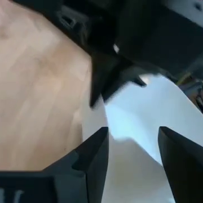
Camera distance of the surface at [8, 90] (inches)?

Somewhere near 11.3 inches.

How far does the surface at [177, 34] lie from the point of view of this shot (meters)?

Depth: 0.098 meters.

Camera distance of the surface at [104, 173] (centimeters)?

About 8.7 centimeters from the camera.

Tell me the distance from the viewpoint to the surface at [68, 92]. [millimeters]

Maybe 376 millimeters.

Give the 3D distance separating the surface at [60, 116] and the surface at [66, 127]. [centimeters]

2.2 centimeters or so.

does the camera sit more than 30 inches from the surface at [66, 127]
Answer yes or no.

No.

